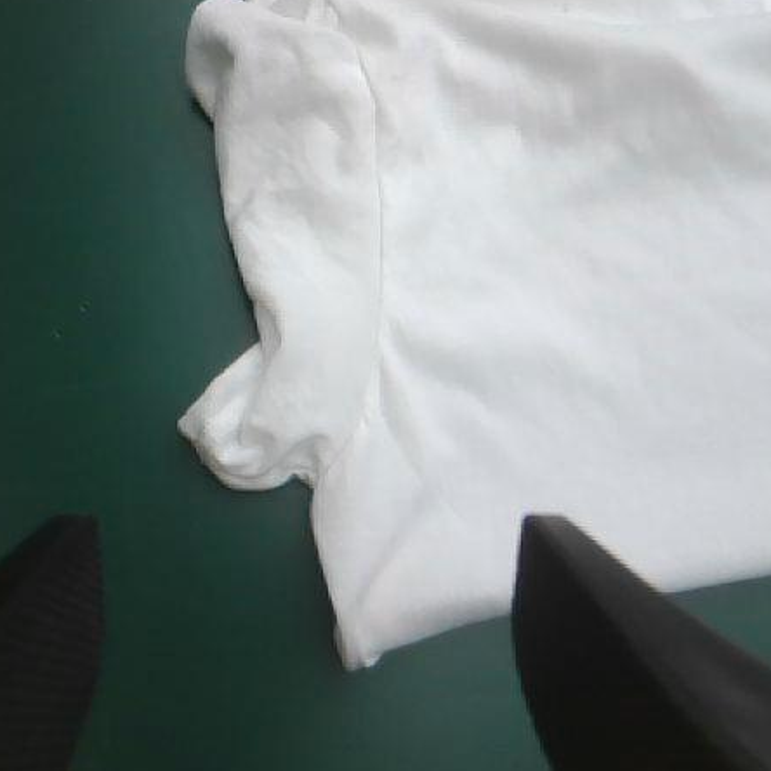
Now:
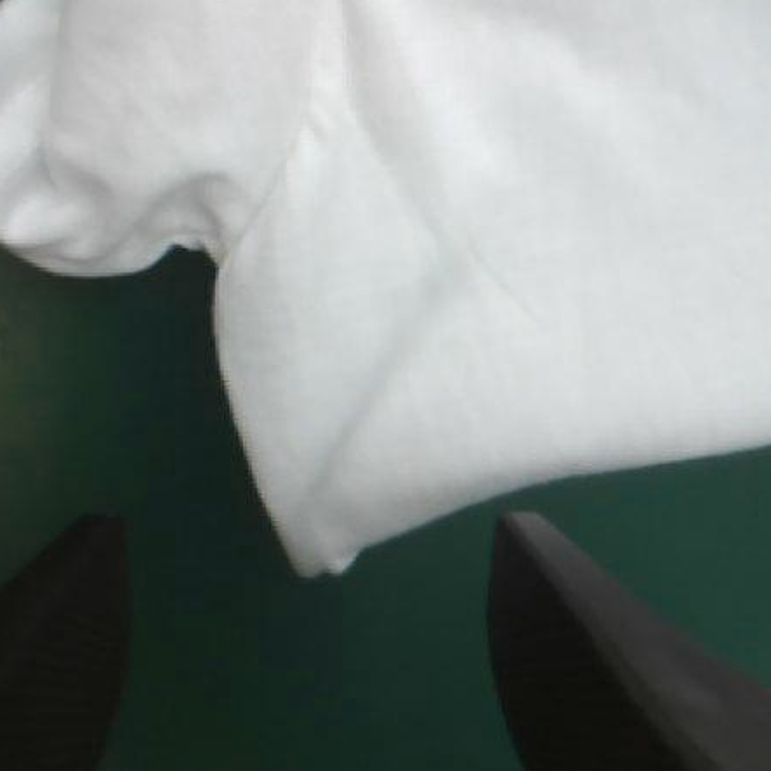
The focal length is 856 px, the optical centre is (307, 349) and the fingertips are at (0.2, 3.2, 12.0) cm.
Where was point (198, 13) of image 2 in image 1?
[321, 369]
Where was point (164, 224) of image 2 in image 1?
[292, 462]
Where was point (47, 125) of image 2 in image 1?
[247, 413]
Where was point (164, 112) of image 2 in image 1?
[302, 406]
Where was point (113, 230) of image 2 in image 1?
[271, 460]
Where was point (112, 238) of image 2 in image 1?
[269, 464]
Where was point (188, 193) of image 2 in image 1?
[307, 445]
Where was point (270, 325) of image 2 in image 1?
[340, 512]
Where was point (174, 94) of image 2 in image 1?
[307, 399]
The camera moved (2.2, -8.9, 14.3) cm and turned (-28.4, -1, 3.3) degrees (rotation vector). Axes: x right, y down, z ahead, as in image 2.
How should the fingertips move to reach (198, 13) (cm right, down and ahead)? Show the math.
Same point in image 1: (321, 369)
Lens distortion: small
Without the rotation = (321, 369) rotated by (28.4, 1, -3.3) degrees = (327, -90)
Disparity in x = 327 - 198 = 129 px
Pixels from centre = 327 - 307 = 20 px
Depth = (focal length × move right - pixels from centre × move ahead) / disparity = (856 × 2.2 - 20 × 14.3) / 129 = (1883.2 - 286) / 129 = 1597.2 / 129 = 12.4 cm
Right of the camera = (x - centre x) × depth / focal length = (198 - 307) × 12.4 / 856 = -1.6 cm
Down from the camera = (y - centre y) × depth / focal length = (13 - 349) × 12.4 / 856 = -4.9 cm
From the fingertips = (right, down, depth) - fingertips = (-1.6, -4.9, 12.4) - (0.2, 3.2, 12.0) = (-1.8, -8.1, 0.4) cm
Would closing now pinch that exact spot? no
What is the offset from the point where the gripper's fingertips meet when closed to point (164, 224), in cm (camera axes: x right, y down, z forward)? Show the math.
Same point in image 1: (292, 462)
Lens distortion: small
Without the rotation = (292, 462) rotated by (28.4, 1, -3.3) degrees = (301, 23)
Disparity in y = 23 - 224 = -201 px
Pixels from centre = 23 - 349 = -326 px
Depth = (focal length × move down - pixels from centre × move ahead) / disparity = (856 × (-8.9) - (-326) × 14.3) / (-201) = (-7618.4 - (-4661.8)) / (-201) = -2956.6 / (-201) = 14.7 cm
Right of the camera = (x - centre x) × depth / focal length = (164 - 307) × 14.7 / 856 = -2.5 cm
Down from the camera = (y - centre y) × depth / focal length = (224 - 349) × 14.7 / 856 = -2.1 cm
From the fingertips = (right, down, depth) - fingertips = (-2.5, -2.1, 14.7) - (0.2, 3.2, 12.0) = (-2.7, -5.3, 2.7) cm
Would closing now pinch that exact spot? no
